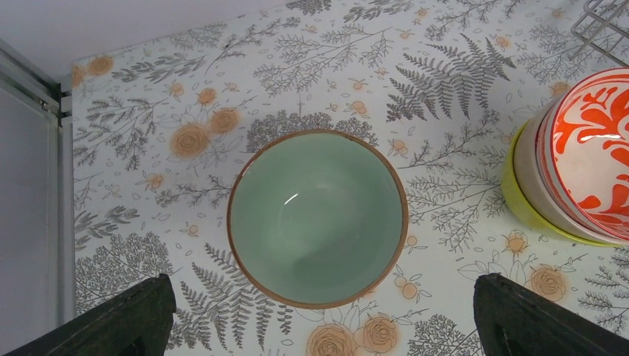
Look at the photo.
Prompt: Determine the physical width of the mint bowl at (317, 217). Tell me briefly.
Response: Edge to edge, the mint bowl at (317, 217) spans 119mm.

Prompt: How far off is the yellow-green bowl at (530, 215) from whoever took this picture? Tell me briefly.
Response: Measured from the camera, the yellow-green bowl at (530, 215) is 240mm away.

